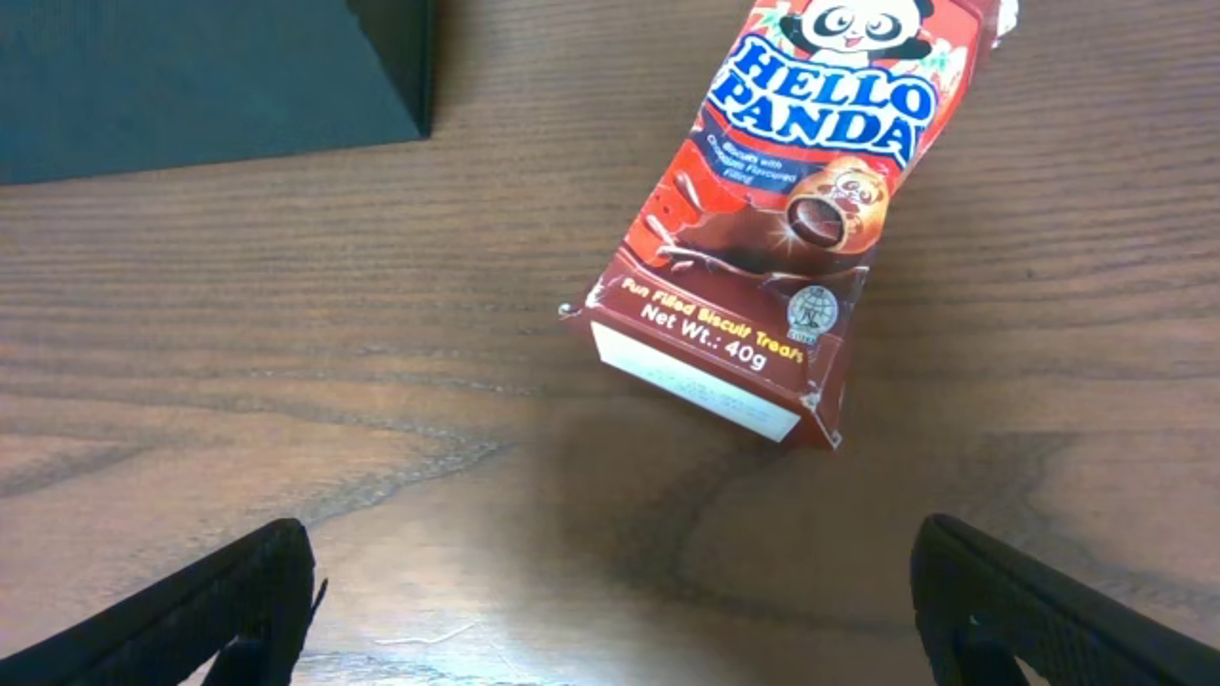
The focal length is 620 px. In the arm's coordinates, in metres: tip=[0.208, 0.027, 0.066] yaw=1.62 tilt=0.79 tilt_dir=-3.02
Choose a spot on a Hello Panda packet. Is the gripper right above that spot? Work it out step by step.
Hello Panda packet: at (801, 174)
Spot straight below the gripper: (626, 569)
Gap right in the picture: about 0.045 m
Gap up in the picture: about 0.090 m
Picture right, in the arm's axes = (cos(yaw), sin(yaw)) = (cos(1.62), sin(1.62)) = (-0.049, 0.999)
Picture up, in the arm's axes = (-sin(yaw), cos(yaw)) = (-0.999, -0.049)
Move = gap right * picture right + gap up * picture up = 0.045 * (-0.049, 0.999) + 0.090 * (-0.999, -0.049) = (-0.092, 0.041) m
Goal = tip + move = (0.208, 0.027) + (-0.092, 0.041) = (0.116, 0.068) m
Length of the move = sqrt((-0.092)^2 + 0.041^2) = 0.101 m
Lined up (within 0.02 m)? 0.101 >= 0.02, so no
